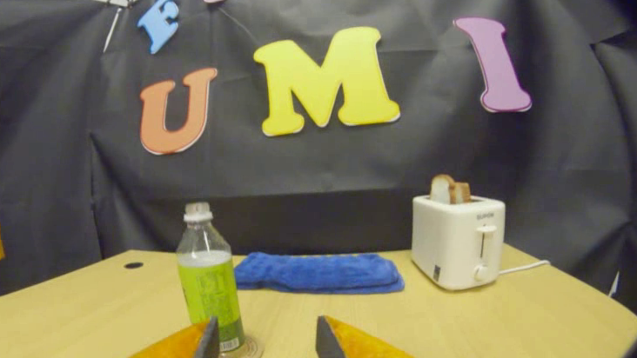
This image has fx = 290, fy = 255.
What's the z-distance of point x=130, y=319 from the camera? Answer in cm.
The camera is 32.2 cm from point x=130, y=319.
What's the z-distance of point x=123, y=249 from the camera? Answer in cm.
The camera is 82.7 cm from point x=123, y=249.
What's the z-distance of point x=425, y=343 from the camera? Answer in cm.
The camera is 28.3 cm from point x=425, y=343.
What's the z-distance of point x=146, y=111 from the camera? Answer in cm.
The camera is 83.0 cm from point x=146, y=111.
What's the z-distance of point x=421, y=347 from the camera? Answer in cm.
The camera is 27.6 cm from point x=421, y=347.
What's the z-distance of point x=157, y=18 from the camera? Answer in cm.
The camera is 85.2 cm from point x=157, y=18.
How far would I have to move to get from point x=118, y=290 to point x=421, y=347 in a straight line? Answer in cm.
It comes to 57.4 cm.
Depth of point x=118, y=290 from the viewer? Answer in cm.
43.1 cm from the camera.
